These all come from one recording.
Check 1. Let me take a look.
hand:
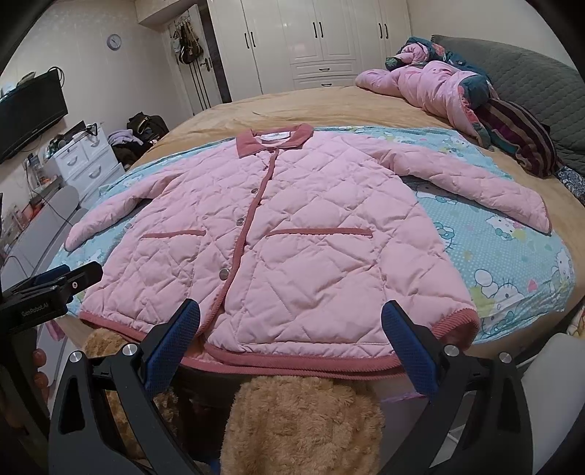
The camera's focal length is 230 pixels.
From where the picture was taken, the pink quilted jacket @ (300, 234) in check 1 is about 11.7 inches away.
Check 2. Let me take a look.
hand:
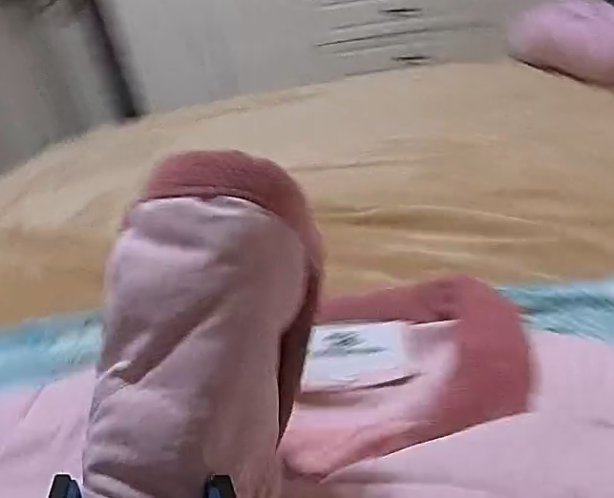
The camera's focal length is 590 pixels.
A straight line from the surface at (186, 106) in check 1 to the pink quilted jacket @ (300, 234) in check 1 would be 144.9 inches long.
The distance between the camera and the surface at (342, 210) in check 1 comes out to 12.7 inches.
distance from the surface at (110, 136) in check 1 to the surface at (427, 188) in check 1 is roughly 88.1 inches
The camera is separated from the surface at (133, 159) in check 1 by 56.9 inches.
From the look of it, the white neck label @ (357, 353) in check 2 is 13.9 inches from the camera.
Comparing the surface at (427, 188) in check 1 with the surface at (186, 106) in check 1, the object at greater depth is the surface at (186, 106) in check 1.
